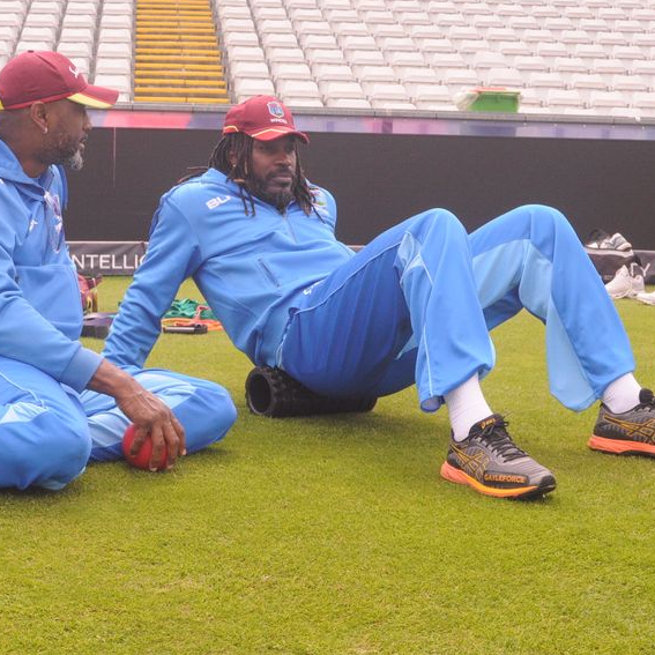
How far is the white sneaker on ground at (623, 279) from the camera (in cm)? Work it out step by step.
Edge pixels: (605, 284), (645, 284)
True size ≈ 28.6 cm
Apparent size = 645 - 605 = 40 px
Focal length ≈ 1080 px
Distance from the camera = focal length × true size / apparent size = 1080 × 28.6 / 40 = 772.2 cm
